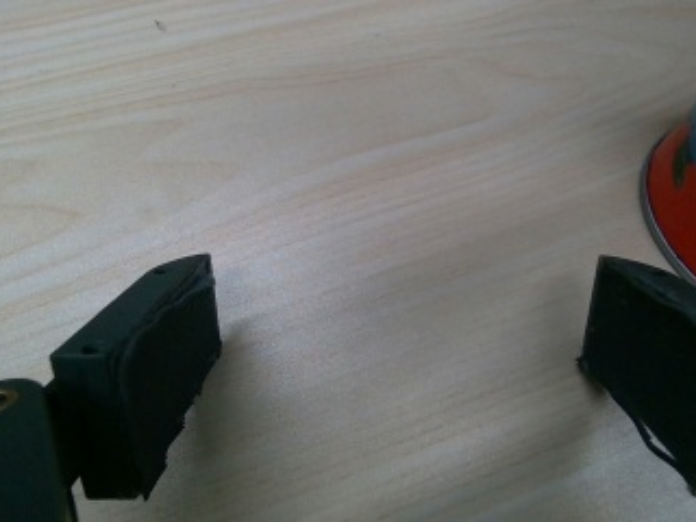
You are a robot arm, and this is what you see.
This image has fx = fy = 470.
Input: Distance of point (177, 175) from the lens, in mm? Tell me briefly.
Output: Approximately 130 mm.
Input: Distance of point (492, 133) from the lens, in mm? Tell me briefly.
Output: Approximately 134 mm.
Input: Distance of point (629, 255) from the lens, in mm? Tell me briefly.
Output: Approximately 114 mm.
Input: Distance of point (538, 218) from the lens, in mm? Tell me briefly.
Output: Approximately 120 mm.
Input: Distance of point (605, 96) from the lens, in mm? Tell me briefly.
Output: Approximately 139 mm.
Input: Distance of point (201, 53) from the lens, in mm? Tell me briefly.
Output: Approximately 152 mm.
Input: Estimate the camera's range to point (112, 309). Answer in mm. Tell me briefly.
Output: About 72 mm from the camera.
